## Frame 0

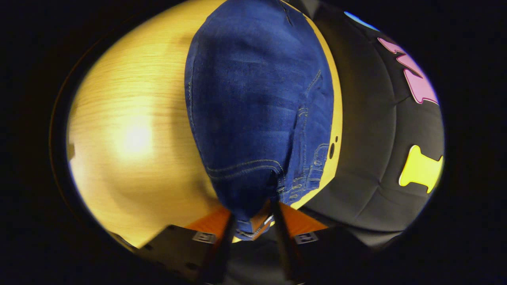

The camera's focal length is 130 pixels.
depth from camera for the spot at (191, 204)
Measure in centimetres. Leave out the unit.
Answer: 10.2
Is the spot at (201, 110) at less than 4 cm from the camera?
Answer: nope
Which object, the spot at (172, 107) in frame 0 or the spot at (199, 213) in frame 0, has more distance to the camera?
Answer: spot at (199, 213) in frame 0
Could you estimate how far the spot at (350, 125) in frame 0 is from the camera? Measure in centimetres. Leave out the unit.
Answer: 36.7
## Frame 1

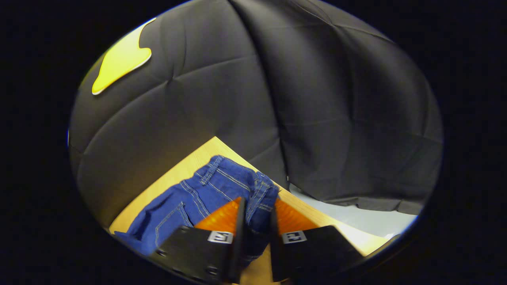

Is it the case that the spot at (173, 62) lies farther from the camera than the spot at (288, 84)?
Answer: nope
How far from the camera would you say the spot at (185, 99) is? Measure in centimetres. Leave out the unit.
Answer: 21.1
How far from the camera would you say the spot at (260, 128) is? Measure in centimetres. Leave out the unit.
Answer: 40.2
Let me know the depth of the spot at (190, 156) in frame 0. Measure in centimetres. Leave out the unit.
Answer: 9.9
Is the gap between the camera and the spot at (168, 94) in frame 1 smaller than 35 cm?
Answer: yep
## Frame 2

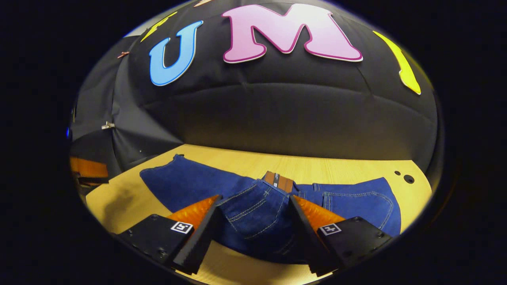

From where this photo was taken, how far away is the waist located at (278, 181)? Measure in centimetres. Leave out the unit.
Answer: 24.3
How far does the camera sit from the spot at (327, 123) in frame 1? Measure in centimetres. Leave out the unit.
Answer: 39.7
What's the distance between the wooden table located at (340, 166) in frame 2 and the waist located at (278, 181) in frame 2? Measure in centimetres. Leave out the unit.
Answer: 22.9
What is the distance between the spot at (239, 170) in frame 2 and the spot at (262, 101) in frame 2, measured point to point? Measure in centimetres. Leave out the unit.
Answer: 23.7
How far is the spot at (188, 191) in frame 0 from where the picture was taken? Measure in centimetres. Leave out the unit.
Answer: 10.0
